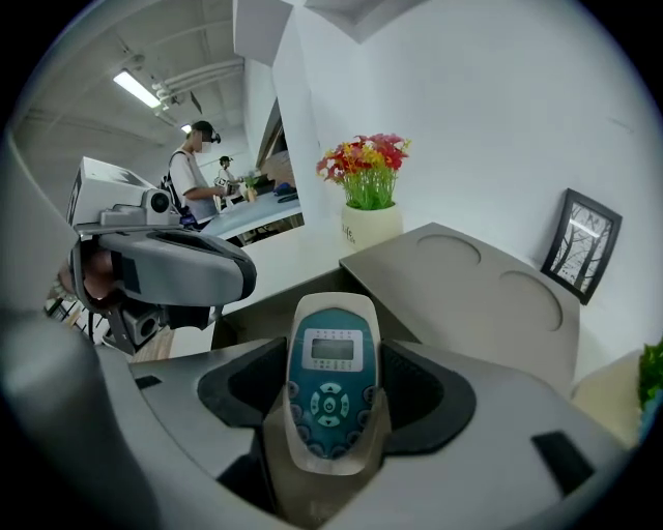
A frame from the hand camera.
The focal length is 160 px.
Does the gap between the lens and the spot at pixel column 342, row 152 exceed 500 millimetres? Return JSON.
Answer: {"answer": false}
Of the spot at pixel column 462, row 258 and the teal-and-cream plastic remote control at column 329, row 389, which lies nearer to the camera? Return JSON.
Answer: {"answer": "teal-and-cream plastic remote control at column 329, row 389"}
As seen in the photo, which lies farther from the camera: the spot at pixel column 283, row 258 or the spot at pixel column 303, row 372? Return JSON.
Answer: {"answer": "spot at pixel column 283, row 258"}
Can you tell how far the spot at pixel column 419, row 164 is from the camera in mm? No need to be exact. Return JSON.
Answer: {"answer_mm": 330}
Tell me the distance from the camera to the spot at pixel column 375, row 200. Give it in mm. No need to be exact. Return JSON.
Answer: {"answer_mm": 235}
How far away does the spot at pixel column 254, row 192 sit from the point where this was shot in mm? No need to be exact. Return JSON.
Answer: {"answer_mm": 1269}
